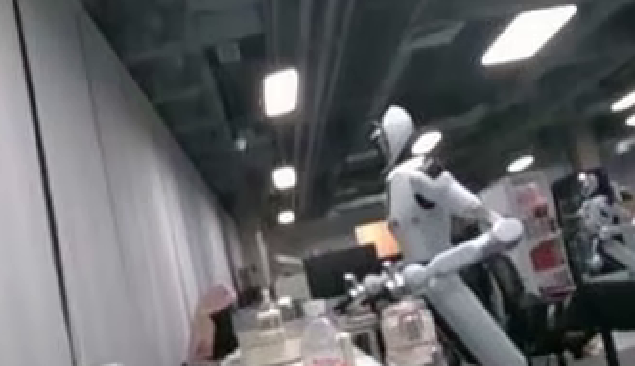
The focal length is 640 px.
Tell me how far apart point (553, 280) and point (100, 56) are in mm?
4021

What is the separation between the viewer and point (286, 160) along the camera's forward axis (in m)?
7.809

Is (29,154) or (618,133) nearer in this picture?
(29,154)

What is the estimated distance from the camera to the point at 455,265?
2.048 meters

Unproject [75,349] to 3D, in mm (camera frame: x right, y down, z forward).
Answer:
(-1150, 792, 2924)

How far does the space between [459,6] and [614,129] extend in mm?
3157

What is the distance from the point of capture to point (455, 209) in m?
2.180

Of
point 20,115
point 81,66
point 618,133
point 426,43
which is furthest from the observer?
point 618,133

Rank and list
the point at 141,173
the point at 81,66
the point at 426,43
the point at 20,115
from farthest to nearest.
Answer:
1. the point at 426,43
2. the point at 141,173
3. the point at 81,66
4. the point at 20,115

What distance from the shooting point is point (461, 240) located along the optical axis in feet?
7.850

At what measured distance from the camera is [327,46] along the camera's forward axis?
6087 millimetres

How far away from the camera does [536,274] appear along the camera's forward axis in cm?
527.0

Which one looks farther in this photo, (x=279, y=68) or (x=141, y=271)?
(x=279, y=68)

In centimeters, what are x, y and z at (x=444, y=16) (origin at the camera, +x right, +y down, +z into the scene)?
(116.2, -152.6, 598.1)

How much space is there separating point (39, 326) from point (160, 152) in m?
3.846

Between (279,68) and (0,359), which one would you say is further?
(279,68)

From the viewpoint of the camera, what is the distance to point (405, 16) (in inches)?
235.60

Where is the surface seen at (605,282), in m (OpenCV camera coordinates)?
(1.306, 0.455, 2.873)

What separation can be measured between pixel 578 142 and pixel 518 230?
628.4cm

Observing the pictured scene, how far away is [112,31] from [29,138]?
243.0 centimetres

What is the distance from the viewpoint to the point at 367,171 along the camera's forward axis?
742.9 cm

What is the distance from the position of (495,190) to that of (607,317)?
2.550 metres

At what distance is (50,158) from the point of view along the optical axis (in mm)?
3184
